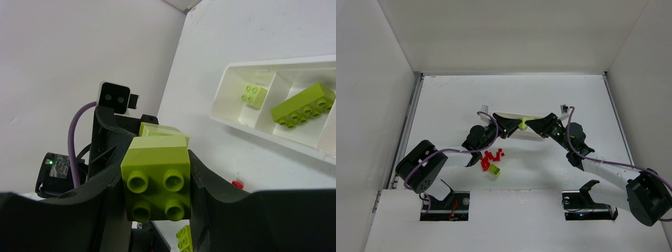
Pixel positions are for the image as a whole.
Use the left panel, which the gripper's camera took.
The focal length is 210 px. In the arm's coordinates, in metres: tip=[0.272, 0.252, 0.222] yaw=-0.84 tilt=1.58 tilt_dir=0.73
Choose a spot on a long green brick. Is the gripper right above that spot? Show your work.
Long green brick: pixel (304, 105)
Where the gripper would land: (325, 201)
Offset right in the image ≈ 0.045 m (measured parallel to the ground, though from here the point appears left of the landing spot)
Offset up in the image ≈ 0.087 m
Image right, in the arm's axes = (cos(yaw), sin(yaw)) = (cos(-0.84), sin(-0.84)) = (0.667, -0.745)
Image up, in the arm's axes = (-sin(yaw), cos(yaw)) = (0.745, 0.667)
Move = offset right × image right + offset up × image up = 0.045 × (0.667, -0.745) + 0.087 × (0.745, 0.667) = (0.095, 0.025) m
Goal = tip + move = (0.272, 0.252) + (0.095, 0.025) = (0.367, 0.277) m
Distance to move = √(0.095² + 0.025²) = 0.098 m
Lined up (within 0.02 m)? 0.098 ≥ 0.02, so no
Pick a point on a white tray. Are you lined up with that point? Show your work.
White tray: pixel (223, 100)
Where the gripper would land: (325, 201)
Offset right in the image ≈ -0.054 m
Offset up in the image ≈ 0.184 m
Image right, in the arm's axes = (cos(yaw), sin(yaw)) = (cos(-0.84), sin(-0.84)) = (0.667, -0.745)
Image up, in the arm's axes = (-sin(yaw), cos(yaw)) = (0.745, 0.667)
Move = offset right × image right + offset up × image up = -0.054 × (0.667, -0.745) + 0.184 × (0.745, 0.667) = (0.101, 0.163) m
Goal = tip + move = (0.272, 0.252) + (0.101, 0.163) = (0.373, 0.415) m
Distance to move = √(0.101² + 0.163²) = 0.192 m
Lined up (within 0.02 m)? 0.192 ≥ 0.02, so no
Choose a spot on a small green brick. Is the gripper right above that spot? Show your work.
Small green brick: pixel (253, 94)
Where the gripper would land: (325, 201)
Offset right in the image ≈ -0.013 m
Offset up in the image ≈ 0.169 m
Image right, in the arm's axes = (cos(yaw), sin(yaw)) = (cos(-0.84), sin(-0.84)) = (0.667, -0.745)
Image up, in the arm's axes = (-sin(yaw), cos(yaw)) = (0.745, 0.667)
Move = offset right × image right + offset up × image up = -0.013 × (0.667, -0.745) + 0.169 × (0.745, 0.667) = (0.117, 0.122) m
Goal = tip + move = (0.272, 0.252) + (0.117, 0.122) = (0.389, 0.374) m
Distance to move = √(0.117² + 0.122²) = 0.169 m
Lined up (within 0.02 m)? 0.169 ≥ 0.02, so no
